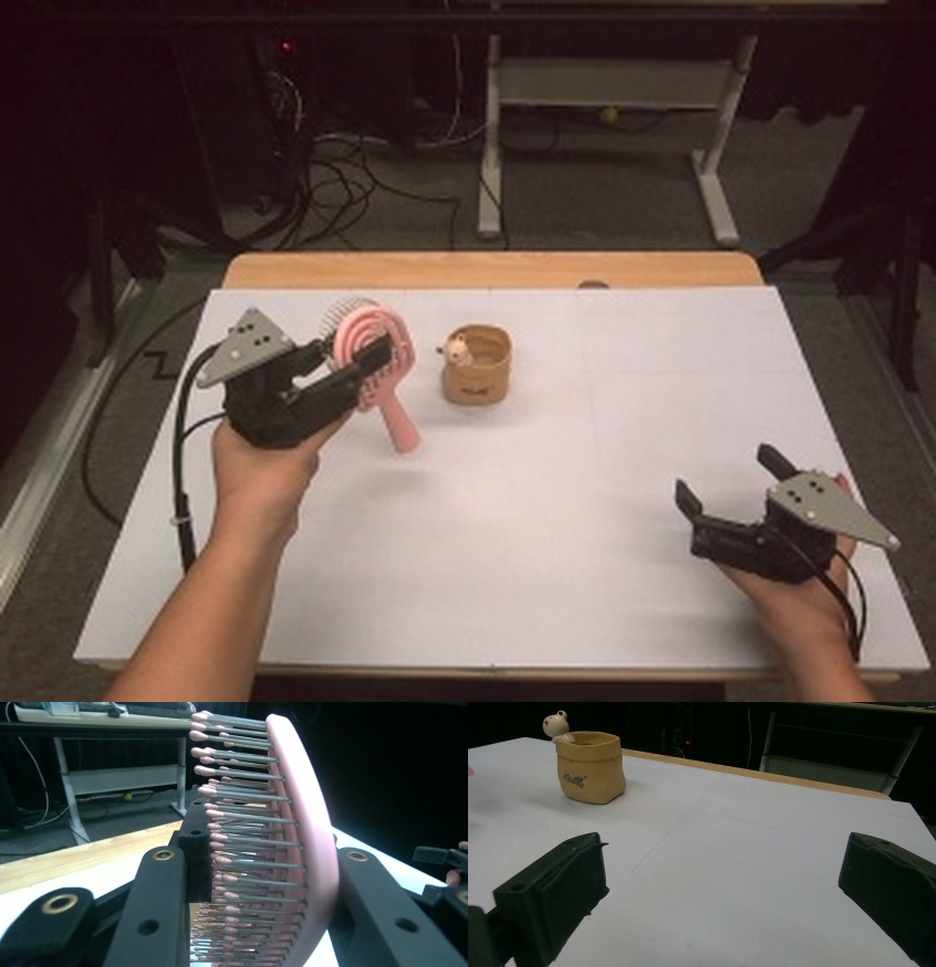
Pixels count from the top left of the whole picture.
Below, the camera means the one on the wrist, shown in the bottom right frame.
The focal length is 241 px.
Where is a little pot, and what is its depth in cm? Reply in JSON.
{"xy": [590, 768], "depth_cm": 28.6}
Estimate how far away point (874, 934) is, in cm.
17.0
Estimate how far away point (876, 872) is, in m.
0.076
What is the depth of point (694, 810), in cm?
31.0
